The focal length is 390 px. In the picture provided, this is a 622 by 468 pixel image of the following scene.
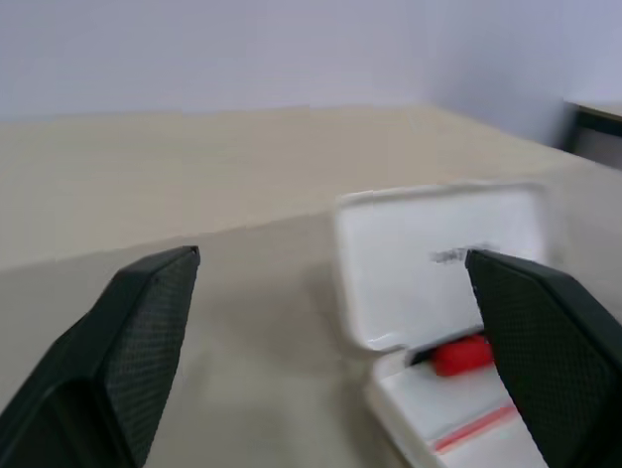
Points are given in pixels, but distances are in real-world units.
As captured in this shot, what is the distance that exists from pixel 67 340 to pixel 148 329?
0.012 m

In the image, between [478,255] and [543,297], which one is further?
[478,255]

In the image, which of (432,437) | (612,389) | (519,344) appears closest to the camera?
(612,389)

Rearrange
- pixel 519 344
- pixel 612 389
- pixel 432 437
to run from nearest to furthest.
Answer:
pixel 612 389, pixel 519 344, pixel 432 437

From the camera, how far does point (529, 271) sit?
7.8 cm

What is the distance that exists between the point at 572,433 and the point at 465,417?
0.127 m

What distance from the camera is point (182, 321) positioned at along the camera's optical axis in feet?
0.296

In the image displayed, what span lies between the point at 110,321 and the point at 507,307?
77 millimetres

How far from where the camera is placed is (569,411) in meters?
0.065

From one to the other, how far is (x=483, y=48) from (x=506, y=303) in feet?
3.000

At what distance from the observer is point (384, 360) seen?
7.64 inches

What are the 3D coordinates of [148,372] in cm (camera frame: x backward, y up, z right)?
(-6.9, -2.5, -2.9)

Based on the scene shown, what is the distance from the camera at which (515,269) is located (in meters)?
0.082

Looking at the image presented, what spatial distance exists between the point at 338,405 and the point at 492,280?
0.428ft

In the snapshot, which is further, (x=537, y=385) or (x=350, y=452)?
(x=350, y=452)

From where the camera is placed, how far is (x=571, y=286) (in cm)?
7.2

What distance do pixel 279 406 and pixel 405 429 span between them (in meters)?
0.060

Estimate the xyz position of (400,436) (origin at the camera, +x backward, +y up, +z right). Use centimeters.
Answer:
(-17.3, -9.0, 4.0)

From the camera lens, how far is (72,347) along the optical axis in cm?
5.9

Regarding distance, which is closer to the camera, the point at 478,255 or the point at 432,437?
the point at 478,255

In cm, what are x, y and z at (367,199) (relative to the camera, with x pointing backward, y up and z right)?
(-20.3, 1.8, 2.9)

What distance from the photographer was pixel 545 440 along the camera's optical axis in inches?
2.76

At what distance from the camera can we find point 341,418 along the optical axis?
18.8cm
